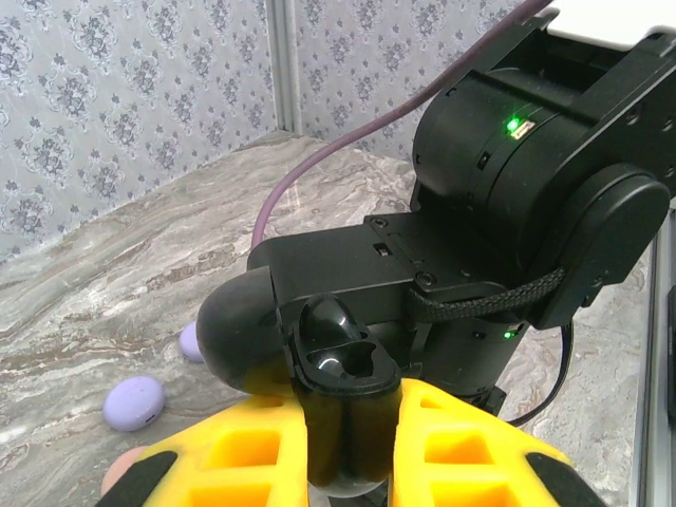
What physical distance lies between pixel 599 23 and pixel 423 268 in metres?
0.099

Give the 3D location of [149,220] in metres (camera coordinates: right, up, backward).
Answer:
(-0.288, 0.050, -0.614)

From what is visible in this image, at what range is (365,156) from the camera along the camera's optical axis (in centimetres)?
78.8

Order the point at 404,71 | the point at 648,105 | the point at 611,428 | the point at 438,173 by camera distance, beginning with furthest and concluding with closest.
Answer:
the point at 404,71, the point at 611,428, the point at 438,173, the point at 648,105

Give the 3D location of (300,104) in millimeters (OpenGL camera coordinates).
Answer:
(-95, 334, -921)

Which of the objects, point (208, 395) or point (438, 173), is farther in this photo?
point (208, 395)

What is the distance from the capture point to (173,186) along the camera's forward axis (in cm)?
69.6

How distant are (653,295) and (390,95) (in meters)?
0.546

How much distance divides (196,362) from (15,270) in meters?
0.307

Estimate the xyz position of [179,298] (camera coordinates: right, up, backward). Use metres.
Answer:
(-0.191, -0.051, -0.481)

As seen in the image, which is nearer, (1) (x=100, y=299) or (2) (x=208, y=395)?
(2) (x=208, y=395)

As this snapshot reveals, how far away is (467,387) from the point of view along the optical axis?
0.187 m

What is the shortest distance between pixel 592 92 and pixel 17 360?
0.514 m

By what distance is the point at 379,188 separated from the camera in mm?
688

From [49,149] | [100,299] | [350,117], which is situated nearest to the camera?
[100,299]

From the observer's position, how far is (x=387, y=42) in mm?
748

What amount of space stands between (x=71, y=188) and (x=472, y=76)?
0.627 meters

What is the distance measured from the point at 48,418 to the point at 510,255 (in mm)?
411

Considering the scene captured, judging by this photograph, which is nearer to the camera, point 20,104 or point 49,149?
point 20,104

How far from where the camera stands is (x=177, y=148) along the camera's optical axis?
0.734m

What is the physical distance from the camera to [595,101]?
4.64 inches

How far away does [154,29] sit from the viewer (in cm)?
63.0

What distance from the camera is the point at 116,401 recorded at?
1.152ft
